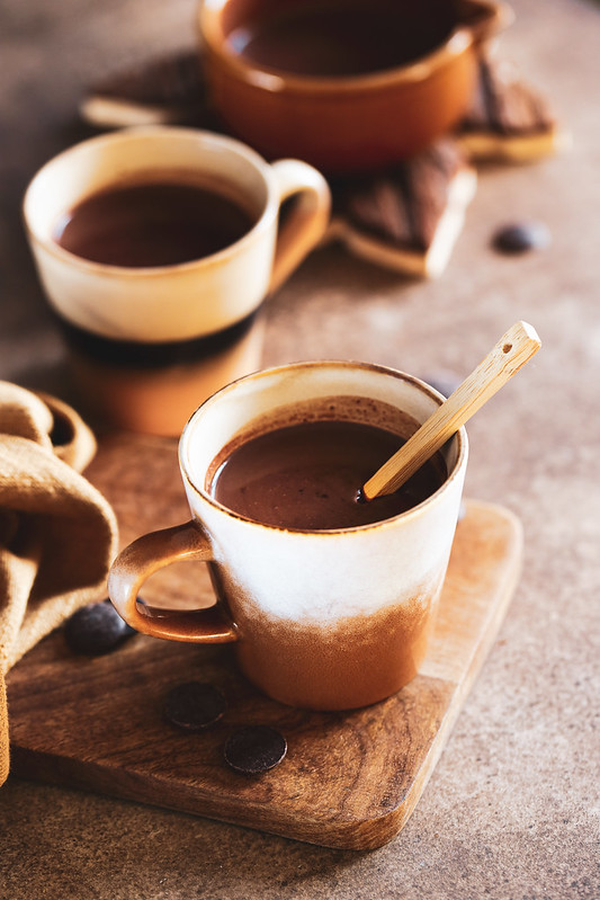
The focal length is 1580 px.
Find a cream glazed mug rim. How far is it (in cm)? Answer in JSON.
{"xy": [322, 531], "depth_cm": 42.1}
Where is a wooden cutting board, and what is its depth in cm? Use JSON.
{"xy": [323, 747], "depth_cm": 46.2}
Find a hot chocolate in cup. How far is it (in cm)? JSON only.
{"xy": [298, 571], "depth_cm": 42.9}
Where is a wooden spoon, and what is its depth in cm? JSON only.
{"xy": [456, 408], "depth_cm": 43.4}
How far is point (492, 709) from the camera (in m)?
0.49
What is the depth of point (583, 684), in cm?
49.9
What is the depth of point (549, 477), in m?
0.58
